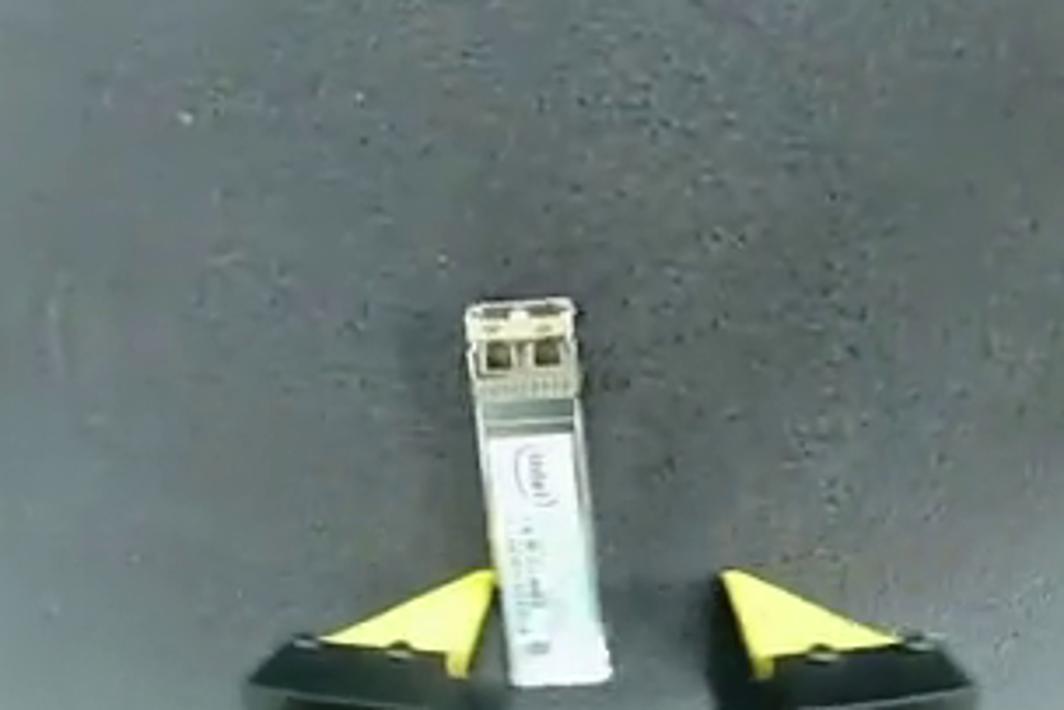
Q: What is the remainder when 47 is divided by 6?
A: The remainder is 5
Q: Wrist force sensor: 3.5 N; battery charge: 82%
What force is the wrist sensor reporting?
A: 3.5 N
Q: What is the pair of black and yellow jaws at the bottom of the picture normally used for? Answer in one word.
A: Gripping
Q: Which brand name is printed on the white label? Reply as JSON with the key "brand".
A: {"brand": "Intel"}
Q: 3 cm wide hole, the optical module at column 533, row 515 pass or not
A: yes
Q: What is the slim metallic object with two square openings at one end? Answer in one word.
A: Transceiver
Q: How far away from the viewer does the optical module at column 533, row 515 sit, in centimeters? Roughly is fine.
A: Roughly 9 cm from the viewpoint.
